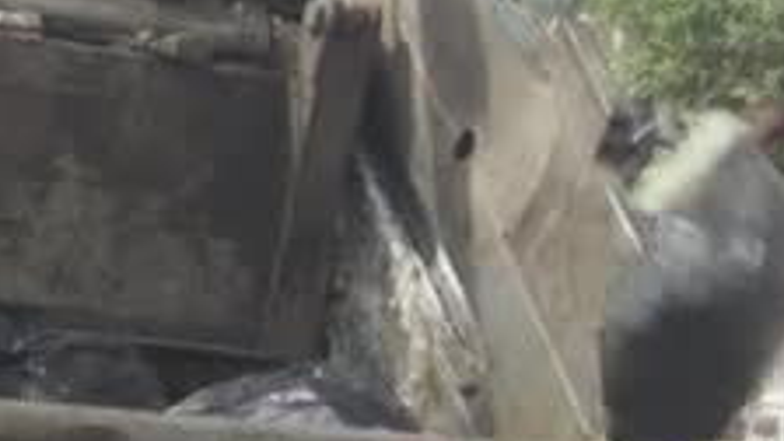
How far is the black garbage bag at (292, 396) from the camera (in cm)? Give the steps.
Endpoints: (168, 408), (419, 428)
True size: about 39.3 cm
Size in the image = sqrt((419 - 168)^2 + (428 - 408)^2) = 252 px
Focal length: about 2970 px
Distance from the camera = focal length * true size / size in the image = 2970 * 39.3 / 252 = 463.2 cm
